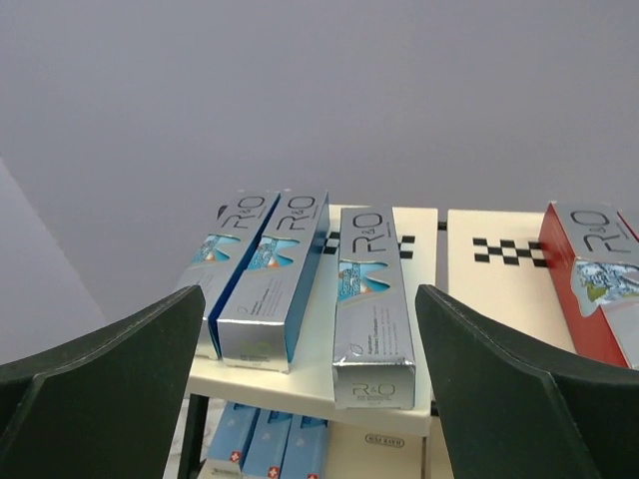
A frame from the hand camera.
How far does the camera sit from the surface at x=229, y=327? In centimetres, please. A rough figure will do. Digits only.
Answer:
26
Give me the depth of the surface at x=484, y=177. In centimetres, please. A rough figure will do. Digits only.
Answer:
52
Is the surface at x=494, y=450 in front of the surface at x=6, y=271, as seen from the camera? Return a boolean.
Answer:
true
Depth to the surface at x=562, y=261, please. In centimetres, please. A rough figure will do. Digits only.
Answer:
30
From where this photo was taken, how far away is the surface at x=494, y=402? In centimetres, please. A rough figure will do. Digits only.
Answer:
8
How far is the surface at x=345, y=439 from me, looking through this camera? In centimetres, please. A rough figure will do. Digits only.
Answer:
43
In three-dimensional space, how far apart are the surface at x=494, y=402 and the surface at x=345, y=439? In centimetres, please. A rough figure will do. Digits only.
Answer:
40
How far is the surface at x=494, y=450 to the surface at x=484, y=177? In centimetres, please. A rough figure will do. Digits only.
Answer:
50
